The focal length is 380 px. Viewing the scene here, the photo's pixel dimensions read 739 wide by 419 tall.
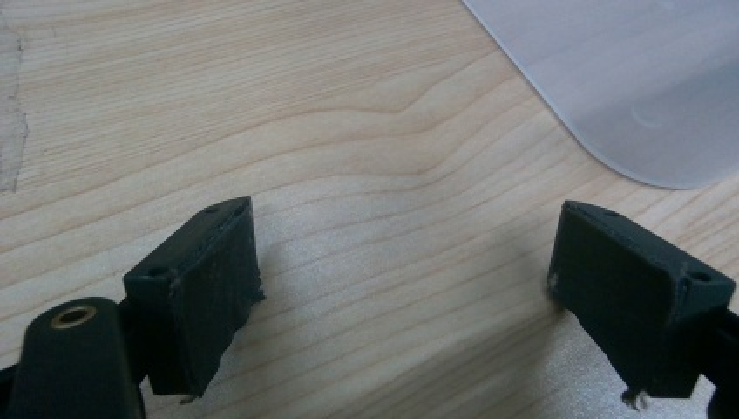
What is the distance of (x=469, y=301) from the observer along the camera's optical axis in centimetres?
13.0

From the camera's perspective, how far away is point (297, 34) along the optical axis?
0.181 metres

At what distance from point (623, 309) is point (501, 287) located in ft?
0.178

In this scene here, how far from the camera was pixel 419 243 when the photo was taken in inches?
5.42

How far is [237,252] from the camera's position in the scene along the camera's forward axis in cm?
8.7

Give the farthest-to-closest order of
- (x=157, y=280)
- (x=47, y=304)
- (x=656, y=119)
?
(x=656, y=119) → (x=47, y=304) → (x=157, y=280)

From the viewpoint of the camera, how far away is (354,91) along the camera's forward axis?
16.7cm

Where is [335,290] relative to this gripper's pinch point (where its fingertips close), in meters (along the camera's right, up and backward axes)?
(-0.022, -0.021, -0.016)

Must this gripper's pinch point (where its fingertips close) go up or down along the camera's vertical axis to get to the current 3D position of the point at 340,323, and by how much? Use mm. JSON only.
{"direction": "down", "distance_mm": 31}

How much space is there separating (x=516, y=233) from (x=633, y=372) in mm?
69

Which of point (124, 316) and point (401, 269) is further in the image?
point (401, 269)

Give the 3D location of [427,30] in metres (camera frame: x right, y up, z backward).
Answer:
(0.030, 0.088, -0.187)

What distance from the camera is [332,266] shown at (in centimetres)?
13.2

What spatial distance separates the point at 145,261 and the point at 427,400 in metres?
0.090

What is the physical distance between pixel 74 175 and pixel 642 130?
0.769 ft

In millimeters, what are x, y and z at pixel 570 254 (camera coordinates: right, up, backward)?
(51, -11, -94)

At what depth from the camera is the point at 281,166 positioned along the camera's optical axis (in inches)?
5.85

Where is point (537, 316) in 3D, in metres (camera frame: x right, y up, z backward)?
(0.058, -0.037, -0.128)

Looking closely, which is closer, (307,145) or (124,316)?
(124,316)

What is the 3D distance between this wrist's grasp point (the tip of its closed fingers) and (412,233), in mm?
28

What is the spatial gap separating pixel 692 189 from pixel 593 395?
0.323 feet

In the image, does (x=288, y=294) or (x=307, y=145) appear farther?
(x=307, y=145)

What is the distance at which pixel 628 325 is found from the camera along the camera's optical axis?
0.078 meters

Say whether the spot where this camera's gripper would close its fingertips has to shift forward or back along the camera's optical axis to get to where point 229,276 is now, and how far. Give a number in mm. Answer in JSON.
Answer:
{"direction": "back", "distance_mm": 30}

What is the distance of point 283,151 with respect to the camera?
15.2cm

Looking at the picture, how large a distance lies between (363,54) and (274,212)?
0.290ft

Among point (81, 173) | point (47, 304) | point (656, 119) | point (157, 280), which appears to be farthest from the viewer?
point (656, 119)
